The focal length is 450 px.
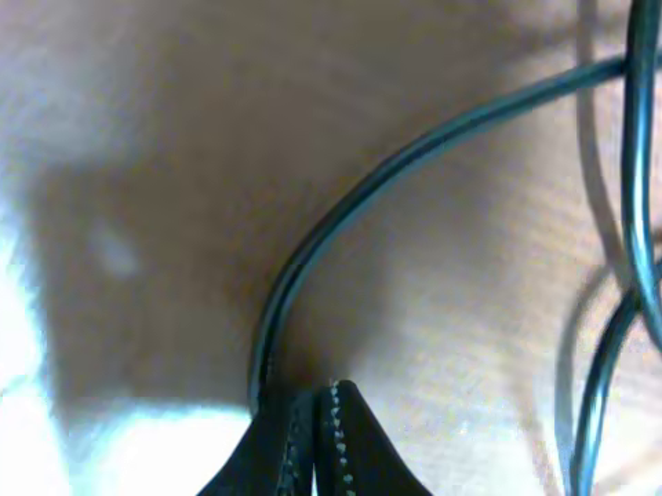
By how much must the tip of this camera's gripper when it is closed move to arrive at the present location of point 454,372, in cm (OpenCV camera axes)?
(3.4, -0.4, 1.4)

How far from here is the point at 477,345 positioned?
108mm

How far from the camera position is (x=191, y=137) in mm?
79

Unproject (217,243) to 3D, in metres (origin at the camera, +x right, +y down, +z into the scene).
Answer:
(-0.022, -0.001, 0.085)

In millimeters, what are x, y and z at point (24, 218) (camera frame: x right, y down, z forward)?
(-53, -5, 75)

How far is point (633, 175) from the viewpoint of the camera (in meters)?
0.10

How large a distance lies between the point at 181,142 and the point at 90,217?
0.82 inches

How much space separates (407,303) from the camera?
10.0 cm

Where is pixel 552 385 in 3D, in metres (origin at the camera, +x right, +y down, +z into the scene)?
(0.058, 0.036, 0.118)

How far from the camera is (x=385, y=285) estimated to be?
0.320ft

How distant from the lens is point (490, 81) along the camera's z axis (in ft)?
0.30

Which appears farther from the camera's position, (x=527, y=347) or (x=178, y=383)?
(x=527, y=347)

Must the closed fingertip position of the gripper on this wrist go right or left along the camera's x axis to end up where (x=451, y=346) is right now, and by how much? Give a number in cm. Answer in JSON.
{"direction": "right", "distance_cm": 3.3}

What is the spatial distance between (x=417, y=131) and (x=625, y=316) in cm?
7.8

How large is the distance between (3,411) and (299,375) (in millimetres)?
58

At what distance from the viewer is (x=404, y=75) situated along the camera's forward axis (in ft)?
0.29

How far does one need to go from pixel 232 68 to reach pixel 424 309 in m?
0.06

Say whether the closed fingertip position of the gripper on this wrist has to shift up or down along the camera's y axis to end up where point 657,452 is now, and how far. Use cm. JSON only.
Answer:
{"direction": "down", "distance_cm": 2.8}

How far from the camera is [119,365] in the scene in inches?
3.38

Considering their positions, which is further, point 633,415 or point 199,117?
point 633,415

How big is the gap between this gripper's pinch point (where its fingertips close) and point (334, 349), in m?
0.01

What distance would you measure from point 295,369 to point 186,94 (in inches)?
2.33

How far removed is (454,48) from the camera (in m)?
0.09

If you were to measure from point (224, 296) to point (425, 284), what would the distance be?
4.4 cm
